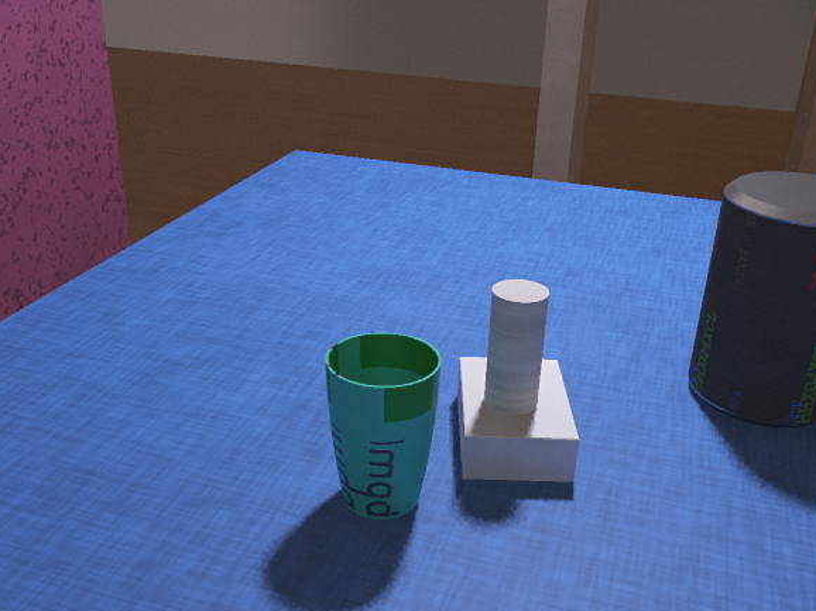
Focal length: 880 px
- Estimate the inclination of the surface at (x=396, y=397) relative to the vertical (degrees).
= 1
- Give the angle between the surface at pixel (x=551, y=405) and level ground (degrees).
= 0
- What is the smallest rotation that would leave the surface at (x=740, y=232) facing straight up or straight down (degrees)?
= 90
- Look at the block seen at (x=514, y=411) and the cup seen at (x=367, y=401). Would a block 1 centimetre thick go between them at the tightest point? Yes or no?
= Yes
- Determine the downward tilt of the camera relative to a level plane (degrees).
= 25
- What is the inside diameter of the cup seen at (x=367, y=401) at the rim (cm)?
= 4
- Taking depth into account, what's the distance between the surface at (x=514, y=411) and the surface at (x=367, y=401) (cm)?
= 9
